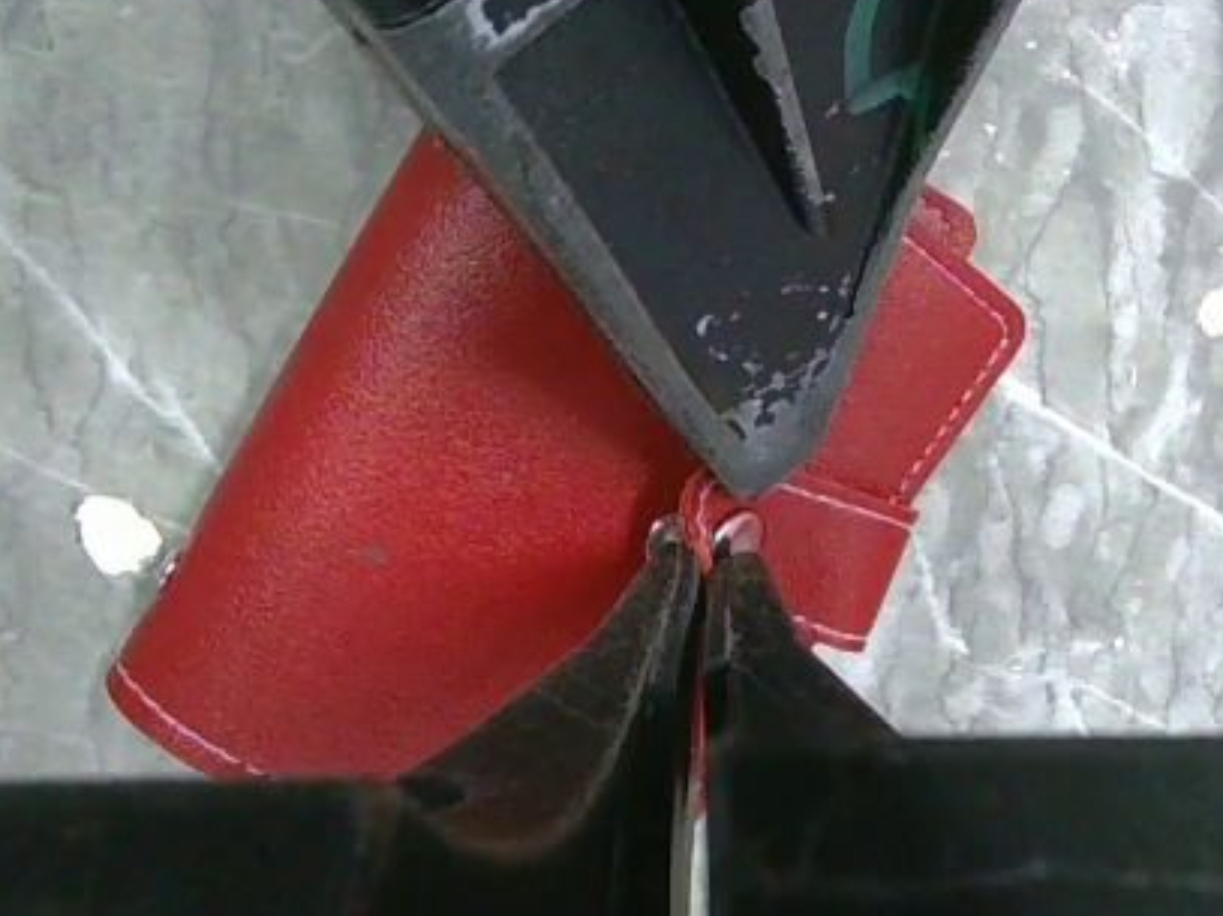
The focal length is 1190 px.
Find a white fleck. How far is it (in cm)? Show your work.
Location: (118, 530)
Opposite edges: (81, 501), (147, 567)
Span in the image = √((147 - 81)² + (567 - 501)²) = 93 px
Real span ≈ 1.1 cm
Depth = focal length · real span / span in the image = 1190 · 1.1 / 93 = 14.1 cm
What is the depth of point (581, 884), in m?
0.046
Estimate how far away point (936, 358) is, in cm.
15.7
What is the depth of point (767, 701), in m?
0.093
